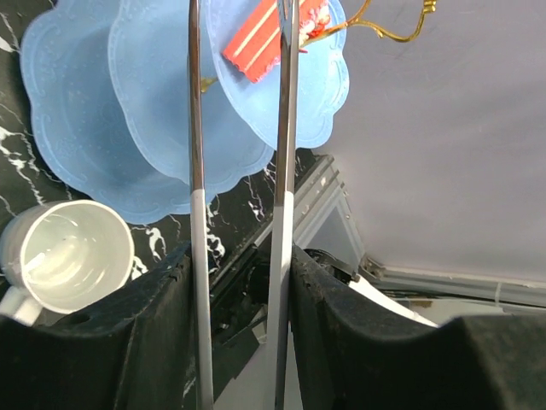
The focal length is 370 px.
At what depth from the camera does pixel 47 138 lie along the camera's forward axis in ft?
1.049

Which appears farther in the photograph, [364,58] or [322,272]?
[364,58]

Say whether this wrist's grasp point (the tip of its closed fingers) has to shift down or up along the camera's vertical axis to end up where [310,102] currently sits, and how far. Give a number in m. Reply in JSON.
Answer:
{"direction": "up", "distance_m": 0.102}

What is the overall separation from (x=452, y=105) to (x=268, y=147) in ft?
0.918

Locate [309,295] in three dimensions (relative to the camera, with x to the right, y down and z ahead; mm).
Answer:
(9, 23, 96)

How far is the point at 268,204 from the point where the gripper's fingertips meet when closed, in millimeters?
427

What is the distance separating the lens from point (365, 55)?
1.740 feet

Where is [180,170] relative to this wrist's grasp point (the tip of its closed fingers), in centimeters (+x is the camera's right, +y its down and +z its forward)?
(-6.8, -4.9, 17.0)

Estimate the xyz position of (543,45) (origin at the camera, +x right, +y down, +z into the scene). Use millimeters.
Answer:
(297, -175, 425)

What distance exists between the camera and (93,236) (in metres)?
0.329

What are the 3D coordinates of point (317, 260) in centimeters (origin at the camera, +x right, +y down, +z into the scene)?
(5.4, 6.7, 45.6)

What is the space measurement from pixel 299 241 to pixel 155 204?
0.292m

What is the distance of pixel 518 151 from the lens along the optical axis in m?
0.507

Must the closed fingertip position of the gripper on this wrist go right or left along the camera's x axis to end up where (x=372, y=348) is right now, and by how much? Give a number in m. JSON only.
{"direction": "right", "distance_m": 0.026}

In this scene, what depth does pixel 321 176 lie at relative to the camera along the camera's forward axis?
2.254ft

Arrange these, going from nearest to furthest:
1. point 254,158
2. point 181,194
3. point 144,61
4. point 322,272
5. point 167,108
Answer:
point 322,272 → point 144,61 → point 167,108 → point 254,158 → point 181,194

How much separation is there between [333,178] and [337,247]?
135 millimetres

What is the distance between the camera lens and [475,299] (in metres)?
0.682

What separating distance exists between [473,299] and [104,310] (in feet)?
2.423

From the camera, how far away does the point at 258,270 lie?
52.5cm

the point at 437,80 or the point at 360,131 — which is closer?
the point at 437,80

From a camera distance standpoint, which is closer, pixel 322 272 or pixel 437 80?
pixel 322 272

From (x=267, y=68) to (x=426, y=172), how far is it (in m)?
0.432

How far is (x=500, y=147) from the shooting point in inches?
20.28

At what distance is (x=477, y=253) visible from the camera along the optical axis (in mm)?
663

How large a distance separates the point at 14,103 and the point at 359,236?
64.1 cm

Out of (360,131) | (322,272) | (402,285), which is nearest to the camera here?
(322,272)
